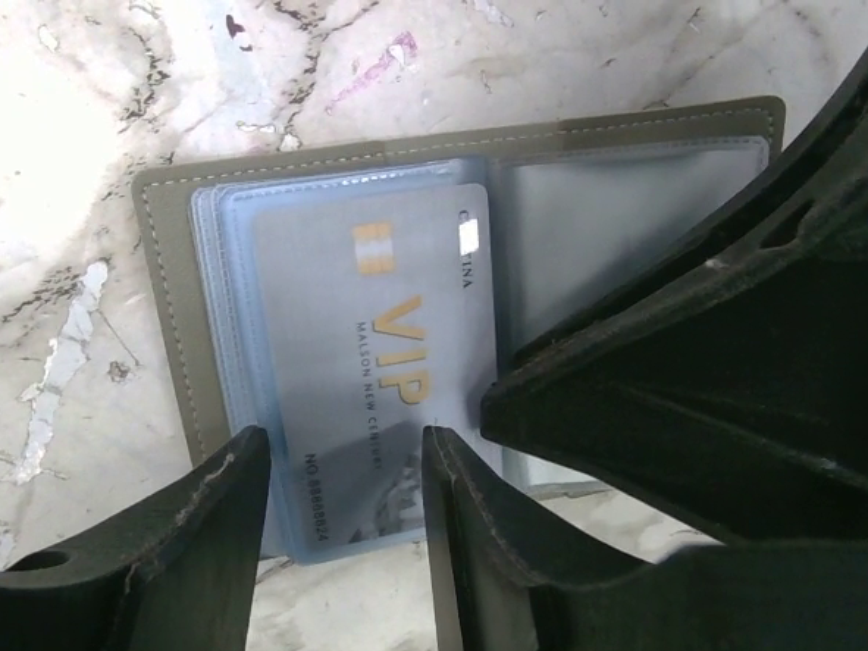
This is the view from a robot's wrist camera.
Input: To push the card holder at (604, 184) off the nearer of the photo's left and right edges, which side of it do I poke, left or right?
Output: left
Input: Does the right side of the frame lie nearer to the card holder at (604, 184) than the left side does?
Output: yes
